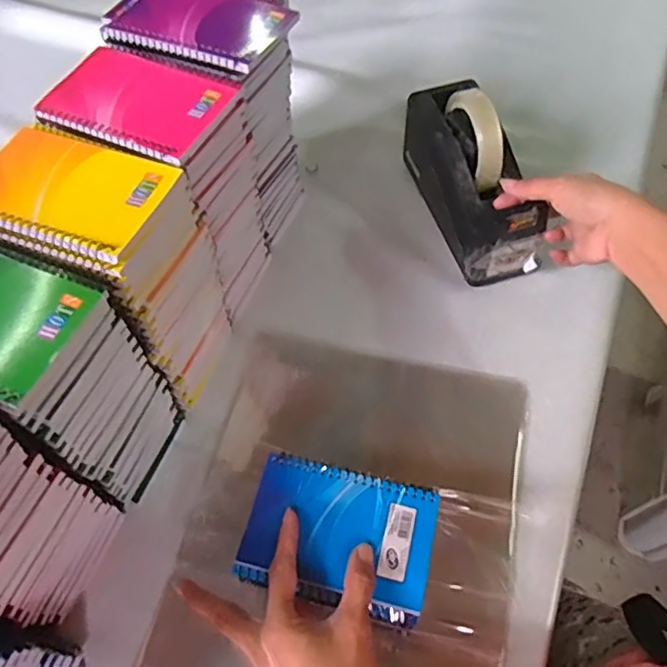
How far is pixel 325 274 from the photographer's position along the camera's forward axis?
592 mm

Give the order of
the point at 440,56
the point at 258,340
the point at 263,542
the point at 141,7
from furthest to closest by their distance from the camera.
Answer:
the point at 440,56
the point at 258,340
the point at 141,7
the point at 263,542

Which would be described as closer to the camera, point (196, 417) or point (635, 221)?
point (635, 221)

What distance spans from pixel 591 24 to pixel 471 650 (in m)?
0.78

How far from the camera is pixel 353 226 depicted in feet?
2.04

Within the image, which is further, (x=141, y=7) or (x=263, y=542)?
(x=141, y=7)

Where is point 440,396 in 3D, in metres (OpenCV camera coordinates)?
(0.095, 0.056, 0.510)

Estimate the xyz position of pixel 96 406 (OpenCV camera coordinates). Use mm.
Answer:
(-160, 49, 389)

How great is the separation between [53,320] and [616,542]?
121.7 cm

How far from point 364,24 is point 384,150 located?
0.26 metres

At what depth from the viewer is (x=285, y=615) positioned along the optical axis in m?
0.35

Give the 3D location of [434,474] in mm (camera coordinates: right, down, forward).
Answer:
(85, 119, 484)

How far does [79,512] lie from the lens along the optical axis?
397 millimetres

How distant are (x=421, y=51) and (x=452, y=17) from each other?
0.296 ft

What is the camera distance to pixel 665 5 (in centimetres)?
76.2

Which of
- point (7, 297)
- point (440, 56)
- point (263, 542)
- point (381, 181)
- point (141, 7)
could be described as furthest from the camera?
point (440, 56)

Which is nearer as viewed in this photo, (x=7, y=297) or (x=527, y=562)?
(x=7, y=297)

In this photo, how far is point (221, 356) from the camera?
0.54m

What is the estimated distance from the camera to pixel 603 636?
0.54m

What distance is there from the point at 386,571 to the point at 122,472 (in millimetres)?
212

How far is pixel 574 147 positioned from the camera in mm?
654

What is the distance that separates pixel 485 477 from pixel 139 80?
41.5cm

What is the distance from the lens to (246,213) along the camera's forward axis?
0.52m
